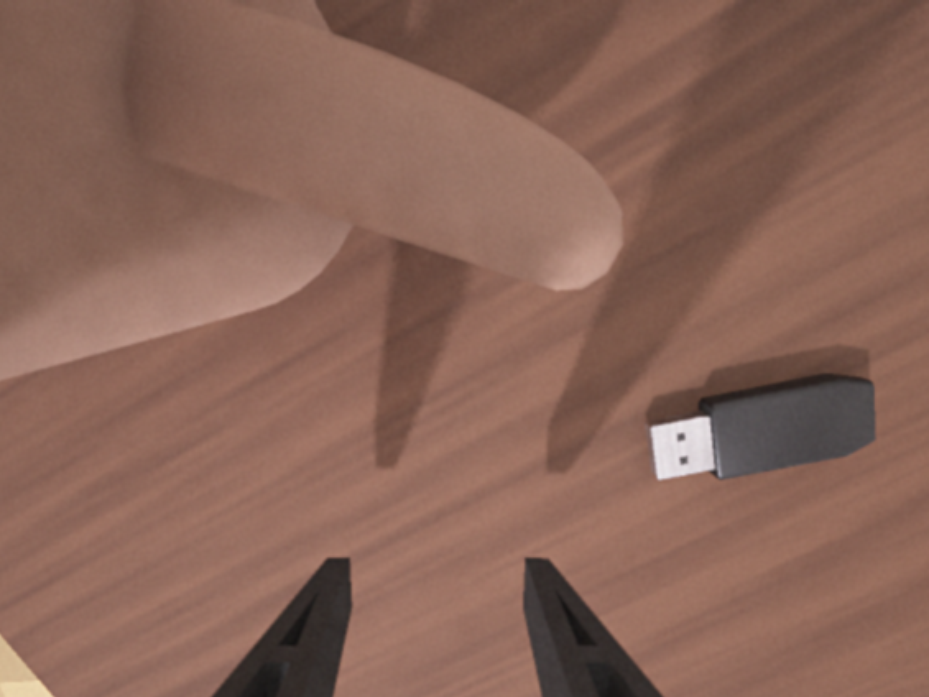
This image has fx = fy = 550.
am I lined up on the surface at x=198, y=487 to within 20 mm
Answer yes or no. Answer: no
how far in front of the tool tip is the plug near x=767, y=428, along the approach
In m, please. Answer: Looks like 0.013 m.
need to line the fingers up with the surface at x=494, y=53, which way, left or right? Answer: My answer: right.
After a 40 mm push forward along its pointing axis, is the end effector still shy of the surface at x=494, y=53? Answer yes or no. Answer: no
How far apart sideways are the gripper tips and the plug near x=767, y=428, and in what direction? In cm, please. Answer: Just about 6.7 cm to the right.
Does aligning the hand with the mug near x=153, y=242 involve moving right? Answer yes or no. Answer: no
